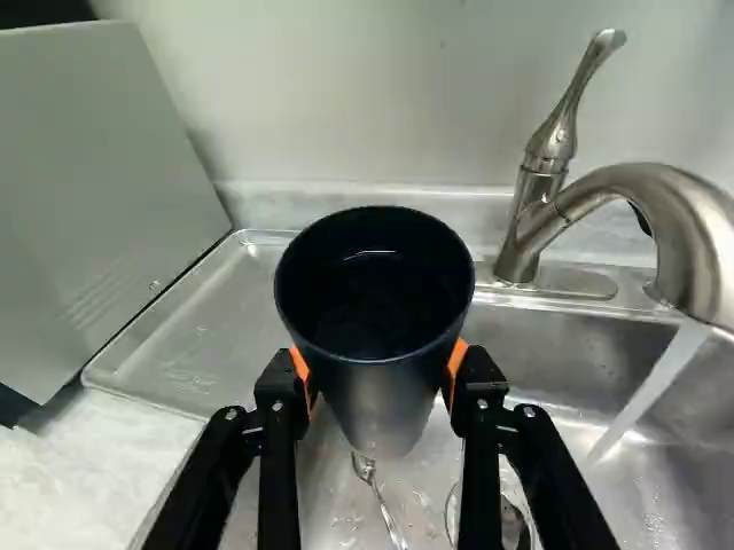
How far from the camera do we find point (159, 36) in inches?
14.77

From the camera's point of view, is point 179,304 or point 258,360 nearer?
point 258,360

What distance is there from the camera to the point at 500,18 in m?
0.295

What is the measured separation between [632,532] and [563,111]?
0.506 meters

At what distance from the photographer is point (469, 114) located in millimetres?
362

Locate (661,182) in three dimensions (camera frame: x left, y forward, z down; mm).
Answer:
(-162, 153, -59)

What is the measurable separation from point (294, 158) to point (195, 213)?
0.179 metres

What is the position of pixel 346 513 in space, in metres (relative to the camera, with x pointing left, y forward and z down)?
(0.042, 0.374, 0.314)

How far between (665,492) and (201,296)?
27.85 inches

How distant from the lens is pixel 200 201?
1.419ft

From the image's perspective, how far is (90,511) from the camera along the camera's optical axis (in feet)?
0.719

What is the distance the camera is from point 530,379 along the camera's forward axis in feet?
1.409

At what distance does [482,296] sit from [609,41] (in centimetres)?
26.5

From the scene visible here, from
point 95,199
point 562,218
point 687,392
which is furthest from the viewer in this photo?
point 687,392

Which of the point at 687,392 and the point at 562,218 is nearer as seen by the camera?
the point at 562,218

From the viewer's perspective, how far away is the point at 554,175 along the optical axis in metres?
0.277

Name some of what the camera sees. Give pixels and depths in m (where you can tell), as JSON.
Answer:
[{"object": "metal tray", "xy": [212, 322], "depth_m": 0.373}, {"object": "faucet", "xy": [689, 217], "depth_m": 0.135}, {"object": "dark tumbler", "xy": [375, 327]}]

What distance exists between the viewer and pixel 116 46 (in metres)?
0.296
